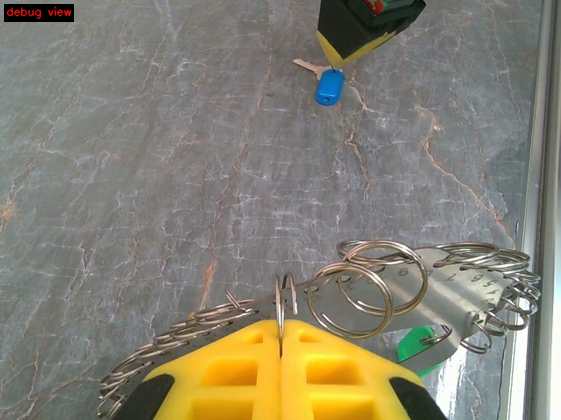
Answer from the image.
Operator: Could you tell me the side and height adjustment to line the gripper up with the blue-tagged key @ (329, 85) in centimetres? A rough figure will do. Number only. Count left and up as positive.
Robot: [-4, +4]
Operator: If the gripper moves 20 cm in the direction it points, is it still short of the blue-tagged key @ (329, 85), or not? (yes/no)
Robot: Yes.
